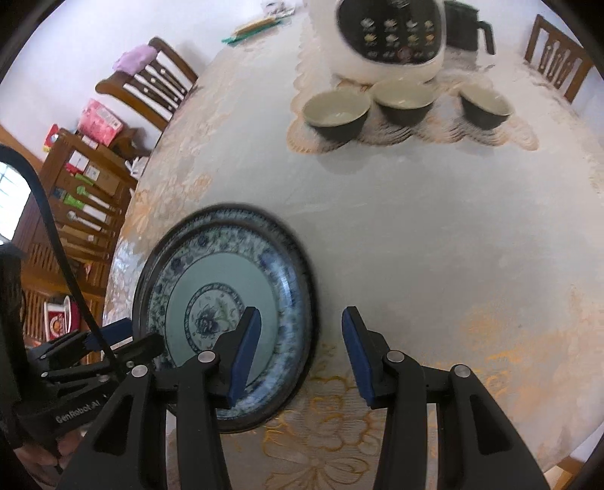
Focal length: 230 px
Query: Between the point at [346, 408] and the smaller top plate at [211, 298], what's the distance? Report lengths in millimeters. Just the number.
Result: 121
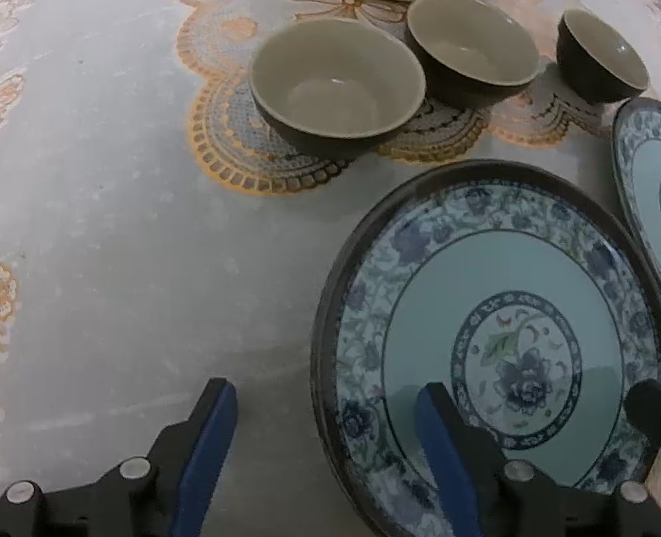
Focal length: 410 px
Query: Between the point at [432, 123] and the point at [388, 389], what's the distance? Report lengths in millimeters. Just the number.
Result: 112
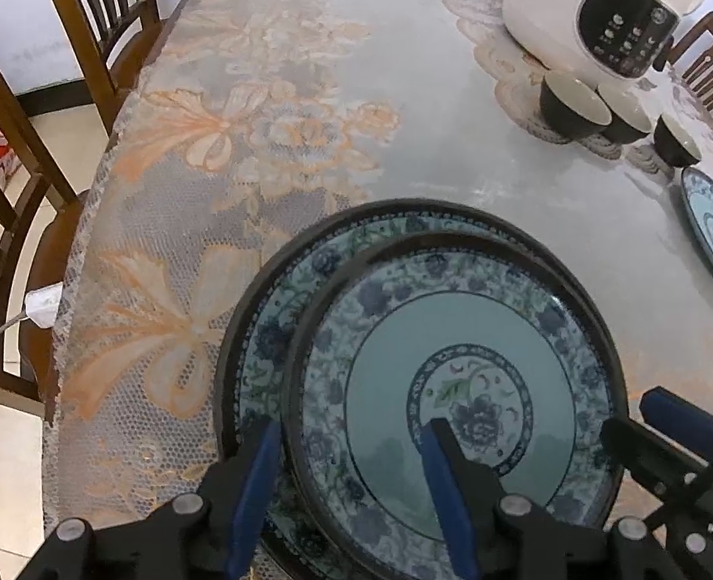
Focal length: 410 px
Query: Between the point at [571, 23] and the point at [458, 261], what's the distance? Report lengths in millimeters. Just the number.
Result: 328
